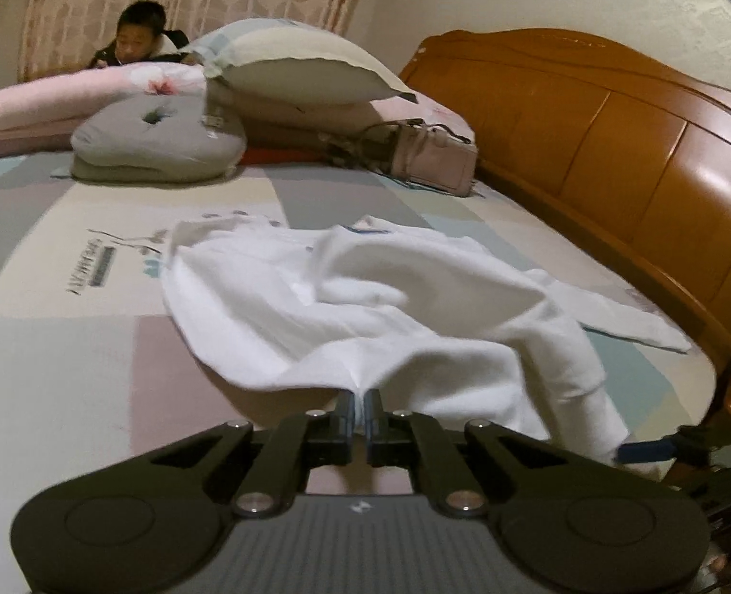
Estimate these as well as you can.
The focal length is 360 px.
From where the picture was taken, the point at (116,250) is about thirty-one centimetres away.
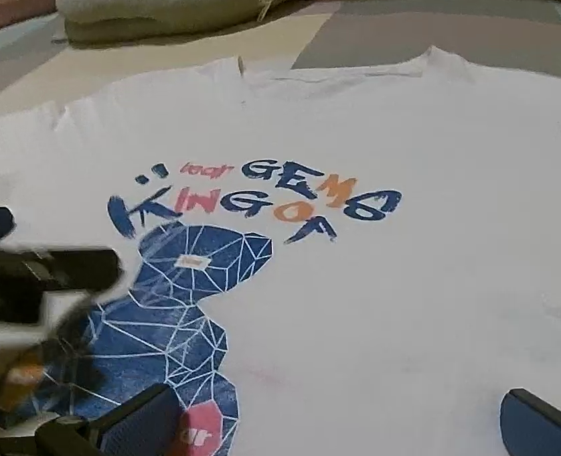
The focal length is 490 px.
From where the picture was taken, the point at (150,253) is about twenty-two centimetres away.
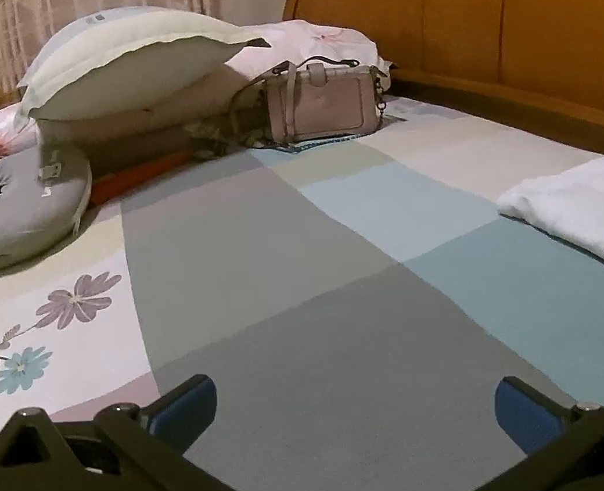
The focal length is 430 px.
From where the picture was taken, the point at (491,248) is about forty-one centimetres away.
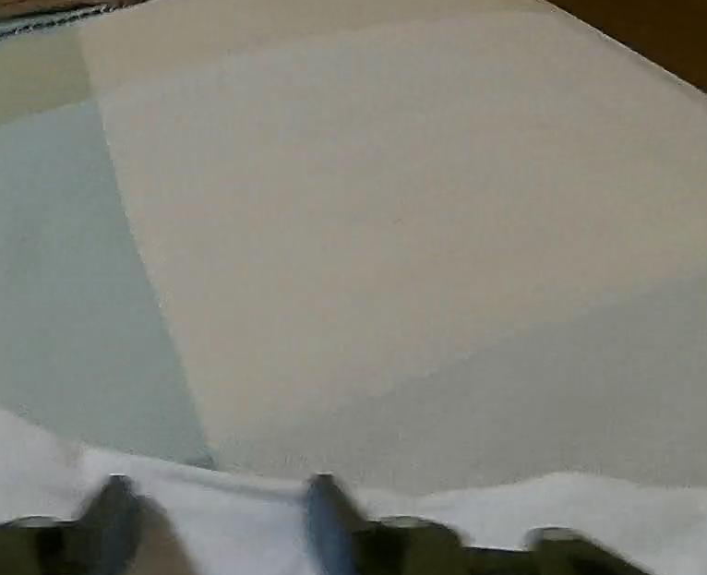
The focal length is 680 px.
From where the picture was taken, the point at (498,277) is about twenty-four centimetres away.
